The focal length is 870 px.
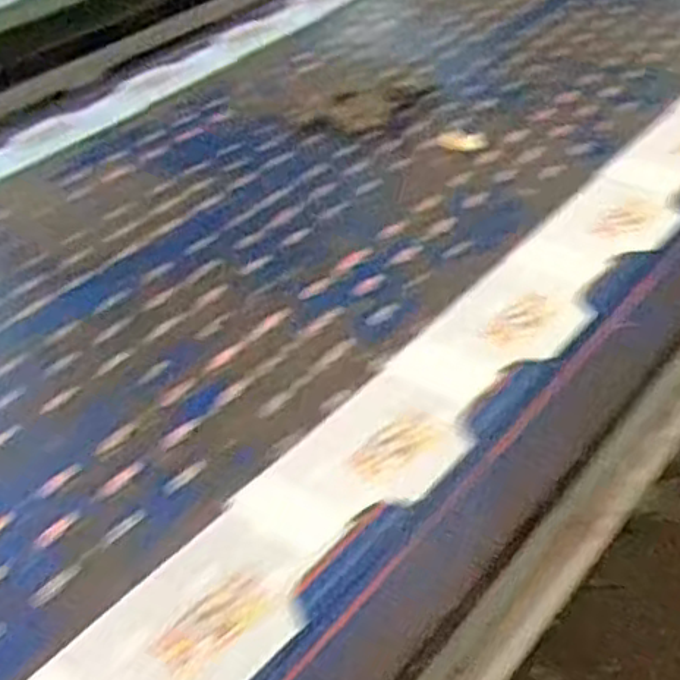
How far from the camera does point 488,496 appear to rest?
76.8 cm

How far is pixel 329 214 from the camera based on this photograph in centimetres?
122.1

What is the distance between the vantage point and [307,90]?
1.59m

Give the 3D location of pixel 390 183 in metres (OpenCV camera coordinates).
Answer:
(0.074, -0.229, 1.292)

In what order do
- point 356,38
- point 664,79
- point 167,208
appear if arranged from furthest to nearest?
point 356,38, point 664,79, point 167,208

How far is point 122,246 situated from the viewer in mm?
1231

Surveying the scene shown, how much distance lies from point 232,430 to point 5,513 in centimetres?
23.1

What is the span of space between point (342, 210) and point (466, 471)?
1.767ft

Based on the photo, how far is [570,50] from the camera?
1621 millimetres

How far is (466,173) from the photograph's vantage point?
1267 mm

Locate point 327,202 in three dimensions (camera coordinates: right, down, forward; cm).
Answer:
(-1.8, -19.6, 125.7)

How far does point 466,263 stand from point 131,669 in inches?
24.49

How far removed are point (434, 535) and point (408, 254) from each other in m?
0.46

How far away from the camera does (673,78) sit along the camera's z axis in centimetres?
148.0

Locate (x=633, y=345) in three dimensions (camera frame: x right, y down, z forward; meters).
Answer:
(0.302, 0.006, 0.899)

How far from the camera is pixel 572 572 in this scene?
2.311 ft

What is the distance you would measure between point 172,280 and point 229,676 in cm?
60.4

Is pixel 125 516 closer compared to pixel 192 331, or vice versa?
pixel 125 516

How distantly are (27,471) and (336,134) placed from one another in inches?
30.97

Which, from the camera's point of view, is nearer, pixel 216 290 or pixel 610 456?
pixel 610 456

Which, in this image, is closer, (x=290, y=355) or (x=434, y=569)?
(x=434, y=569)

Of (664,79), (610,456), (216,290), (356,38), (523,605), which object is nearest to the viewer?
(523,605)

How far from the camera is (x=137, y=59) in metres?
1.94
